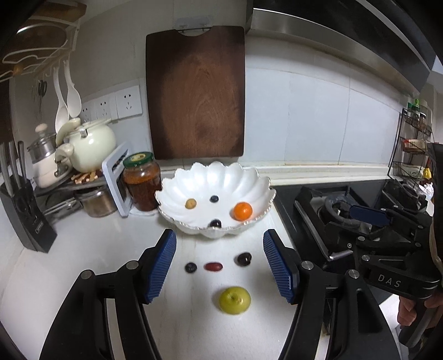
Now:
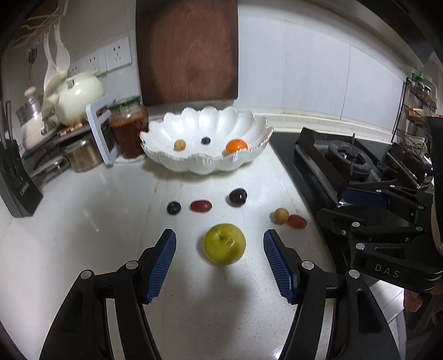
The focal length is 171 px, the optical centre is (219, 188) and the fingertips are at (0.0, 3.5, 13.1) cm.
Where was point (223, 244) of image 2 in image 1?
[234, 302]
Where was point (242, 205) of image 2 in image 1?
[248, 266]
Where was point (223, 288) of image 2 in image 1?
[233, 331]
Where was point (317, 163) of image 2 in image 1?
[312, 222]
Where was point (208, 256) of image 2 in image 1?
[222, 309]
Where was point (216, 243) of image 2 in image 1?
[229, 302]
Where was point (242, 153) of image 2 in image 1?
[249, 220]
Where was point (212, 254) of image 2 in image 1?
[225, 309]
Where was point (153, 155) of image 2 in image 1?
[169, 218]
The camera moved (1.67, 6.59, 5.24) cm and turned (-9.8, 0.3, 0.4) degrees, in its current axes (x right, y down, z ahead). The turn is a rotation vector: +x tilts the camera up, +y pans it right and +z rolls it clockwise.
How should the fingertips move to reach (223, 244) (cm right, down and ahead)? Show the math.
Match in image 1: (234, 302)
Lens distortion: too large to triangulate
Estimated depth ~ 17.2 cm
Right of the camera ~ 0.4 cm
Down from the camera ~ 5.9 cm
From the fingertips = (right, down, depth) - fingertips = (0.4, 5.9, 17.2) - (0.0, 3.5, 13.1) = (0.4, 2.4, 4.1) cm
Between the fingers? no
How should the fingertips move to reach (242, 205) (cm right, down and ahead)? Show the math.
Match in image 1: (248, 266)
Lens distortion: too large to triangulate
Estimated depth ~ 26.5 cm
Right of the camera ~ 3.5 cm
Down from the camera ~ 2.8 cm
From the fingertips = (right, down, depth) - fingertips = (3.5, 2.8, 26.5) - (0.0, 3.5, 13.1) = (3.5, -0.7, 13.4) cm
Between the fingers? no
